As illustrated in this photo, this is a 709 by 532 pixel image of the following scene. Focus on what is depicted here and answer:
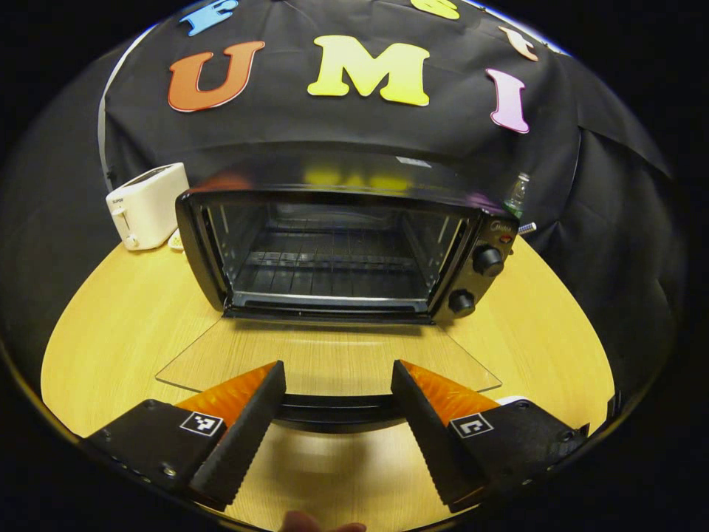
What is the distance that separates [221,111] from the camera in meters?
0.427

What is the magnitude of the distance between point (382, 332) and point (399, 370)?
0.148m

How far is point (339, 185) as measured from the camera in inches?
6.88

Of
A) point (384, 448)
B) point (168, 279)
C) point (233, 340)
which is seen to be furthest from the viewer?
point (168, 279)

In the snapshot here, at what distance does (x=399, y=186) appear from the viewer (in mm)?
191

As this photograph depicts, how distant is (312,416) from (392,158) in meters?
0.352

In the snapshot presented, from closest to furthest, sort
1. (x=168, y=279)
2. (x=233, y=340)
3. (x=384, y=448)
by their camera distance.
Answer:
(x=384, y=448), (x=233, y=340), (x=168, y=279)

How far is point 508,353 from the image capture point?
0.838ft

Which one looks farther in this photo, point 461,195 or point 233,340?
point 233,340

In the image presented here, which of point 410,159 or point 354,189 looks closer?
point 354,189

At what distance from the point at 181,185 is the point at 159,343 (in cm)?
40.6

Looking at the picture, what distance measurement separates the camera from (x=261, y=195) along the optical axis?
0.163 meters

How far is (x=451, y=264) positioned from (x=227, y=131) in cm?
64.7

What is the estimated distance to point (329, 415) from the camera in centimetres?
11.6

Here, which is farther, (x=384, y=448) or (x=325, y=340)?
(x=325, y=340)

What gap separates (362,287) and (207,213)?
19.9cm

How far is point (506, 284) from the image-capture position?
373 mm

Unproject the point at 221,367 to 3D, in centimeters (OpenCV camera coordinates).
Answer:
(-14.5, 12.7, 20.8)

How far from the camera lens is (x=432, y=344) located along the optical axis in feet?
0.875

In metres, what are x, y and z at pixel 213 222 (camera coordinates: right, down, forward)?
(-0.129, -0.046, 0.185)

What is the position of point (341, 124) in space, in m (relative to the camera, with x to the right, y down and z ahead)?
(-0.029, -0.422, 0.515)

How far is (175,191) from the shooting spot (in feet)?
1.246

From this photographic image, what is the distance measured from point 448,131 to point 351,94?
29.0cm
